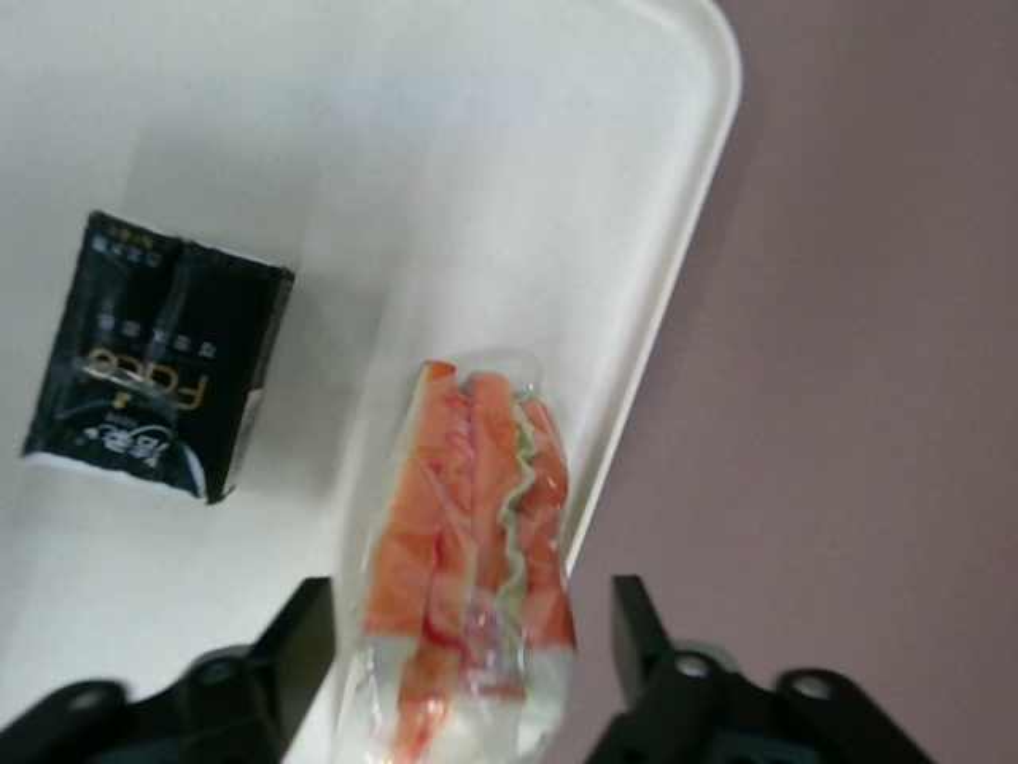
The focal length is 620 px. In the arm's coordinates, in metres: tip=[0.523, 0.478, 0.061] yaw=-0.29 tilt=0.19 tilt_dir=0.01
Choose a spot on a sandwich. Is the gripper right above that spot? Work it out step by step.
Sandwich: pixel (474, 557)
Going straight down, the gripper lands at: (477, 593)
Offset right in the image ≈ 0.000 m
Offset up in the image ≈ 0.008 m
Image right, in the arm's axes = (cos(yaw), sin(yaw)) = (cos(-0.29), sin(-0.29)) = (0.958, -0.286)
Image up, in the arm's axes = (-sin(yaw), cos(yaw)) = (0.286, 0.958)
Move = offset right × image right + offset up × image up = 0.000 × (0.958, -0.286) + 0.008 × (0.286, 0.958) = (0.002, 0.008) m
Goal = tip + move = (0.523, 0.478) + (0.002, 0.008) = (0.525, 0.486) m
Length of the move = √(0.002² + 0.008²) = 0.008 m
Lined up (within 0.02 m)? 0.008 < 0.02, so yes
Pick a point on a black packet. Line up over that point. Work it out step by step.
Black packet: pixel (156, 358)
Going straight down, the gripper lands at: (477, 593)
Offset right in the image ≈ -0.084 m
Offset up in the image ≈ 0.062 m
Image right, in the arm's axes = (cos(yaw), sin(yaw)) = (cos(-0.29), sin(-0.29)) = (0.958, -0.286)
Image up, in the arm's axes = (-sin(yaw), cos(yaw)) = (0.286, 0.958)
Move = offset right × image right + offset up × image up = -0.084 × (0.958, -0.286) + 0.062 × (0.286, 0.958) = (-0.063, 0.083) m
Goal = tip + move = (0.523, 0.478) + (-0.063, 0.083) = (0.460, 0.561) m
Length of the move = √((-0.063)² + 0.083²) = 0.104 m
Lined up before moving (within 0.02 m)? 0.104 ≥ 0.02, so no
